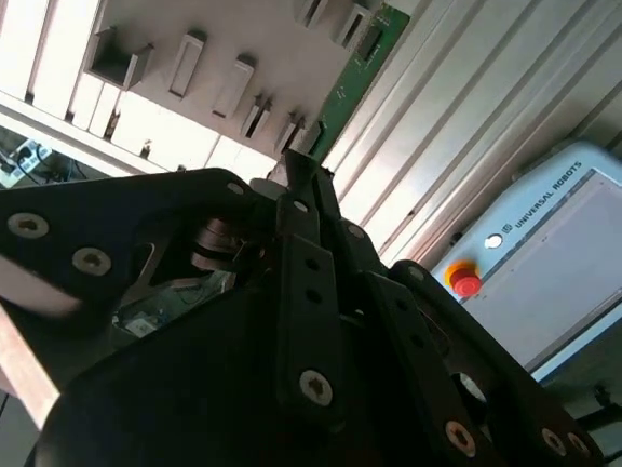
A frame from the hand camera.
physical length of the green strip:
6.2 cm
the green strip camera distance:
16.0 cm
